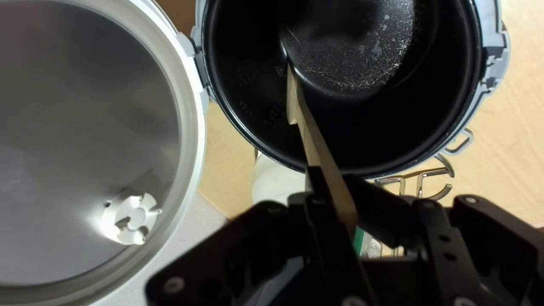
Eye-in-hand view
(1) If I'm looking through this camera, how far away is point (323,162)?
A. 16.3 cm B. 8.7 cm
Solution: A
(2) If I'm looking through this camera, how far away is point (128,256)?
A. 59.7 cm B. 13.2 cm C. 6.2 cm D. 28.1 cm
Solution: D
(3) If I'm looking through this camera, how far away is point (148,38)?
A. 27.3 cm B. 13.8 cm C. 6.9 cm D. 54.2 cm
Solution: A
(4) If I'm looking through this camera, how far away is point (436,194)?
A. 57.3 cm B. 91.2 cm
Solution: A
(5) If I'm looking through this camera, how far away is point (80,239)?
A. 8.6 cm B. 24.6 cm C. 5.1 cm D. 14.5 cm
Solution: B
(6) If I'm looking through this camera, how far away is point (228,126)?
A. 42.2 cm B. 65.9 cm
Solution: B
